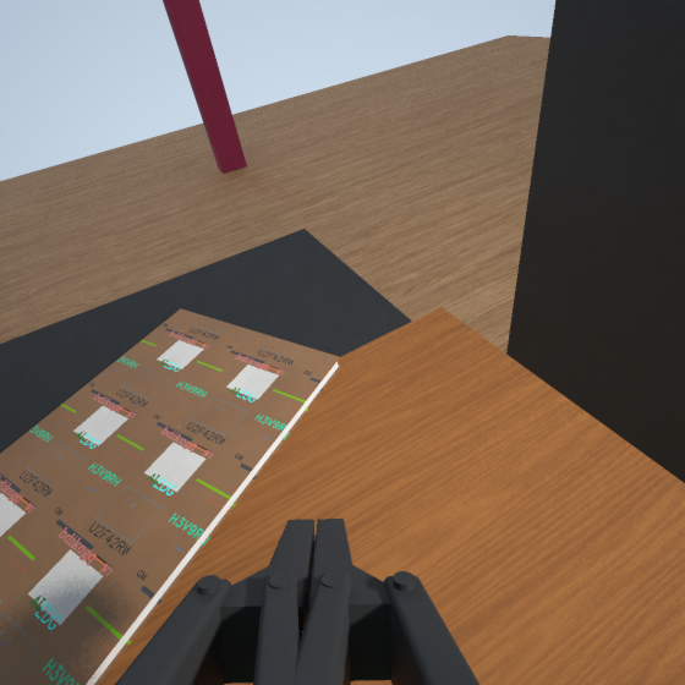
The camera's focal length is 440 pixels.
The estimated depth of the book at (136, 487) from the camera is 253 millimetres.
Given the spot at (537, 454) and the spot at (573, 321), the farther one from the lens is the spot at (573, 321).
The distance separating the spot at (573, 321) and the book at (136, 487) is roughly 648 millimetres.
